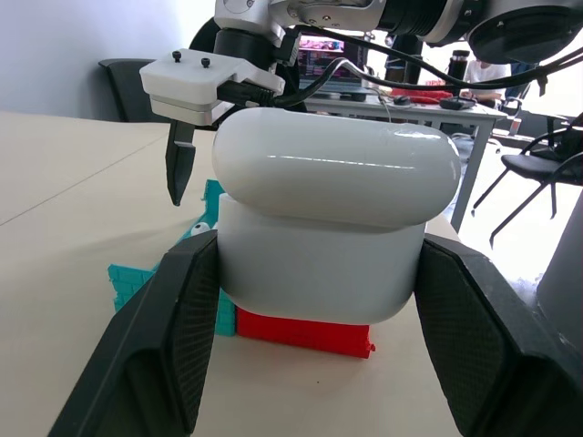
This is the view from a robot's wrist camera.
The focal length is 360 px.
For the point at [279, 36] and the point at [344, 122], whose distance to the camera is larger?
point at [279, 36]
